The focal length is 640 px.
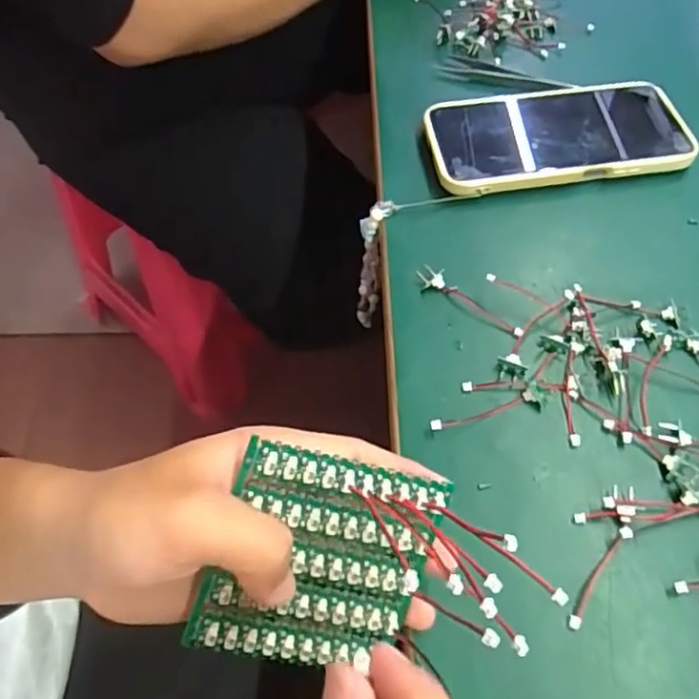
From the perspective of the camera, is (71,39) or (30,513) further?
(71,39)

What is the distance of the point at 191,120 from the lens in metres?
0.61

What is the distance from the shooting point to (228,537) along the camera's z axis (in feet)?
0.71

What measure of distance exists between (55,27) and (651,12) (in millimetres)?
612

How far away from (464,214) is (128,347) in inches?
37.82

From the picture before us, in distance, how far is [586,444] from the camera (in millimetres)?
315

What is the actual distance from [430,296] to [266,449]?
160mm

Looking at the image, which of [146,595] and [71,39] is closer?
[146,595]

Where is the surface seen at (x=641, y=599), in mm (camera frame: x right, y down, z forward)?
(126, 108, 281)

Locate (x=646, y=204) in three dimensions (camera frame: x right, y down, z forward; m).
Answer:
(0.189, -0.092, 0.395)

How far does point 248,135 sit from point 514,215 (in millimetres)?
340

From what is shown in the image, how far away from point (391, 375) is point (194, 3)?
0.34m

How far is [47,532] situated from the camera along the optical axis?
241 mm

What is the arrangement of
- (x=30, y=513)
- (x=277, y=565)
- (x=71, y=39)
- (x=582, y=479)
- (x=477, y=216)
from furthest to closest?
(x=71, y=39), (x=477, y=216), (x=582, y=479), (x=30, y=513), (x=277, y=565)

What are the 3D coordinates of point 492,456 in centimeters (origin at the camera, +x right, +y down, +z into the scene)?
(6.9, 5.1, 31.1)

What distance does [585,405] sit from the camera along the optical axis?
0.33 meters

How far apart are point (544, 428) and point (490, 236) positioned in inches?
4.87

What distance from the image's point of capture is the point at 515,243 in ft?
1.24

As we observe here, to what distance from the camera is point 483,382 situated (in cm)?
33.4

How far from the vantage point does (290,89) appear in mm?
631

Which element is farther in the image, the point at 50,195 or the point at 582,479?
the point at 50,195

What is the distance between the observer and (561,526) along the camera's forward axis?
0.973ft

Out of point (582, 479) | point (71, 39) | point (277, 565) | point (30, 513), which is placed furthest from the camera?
point (71, 39)
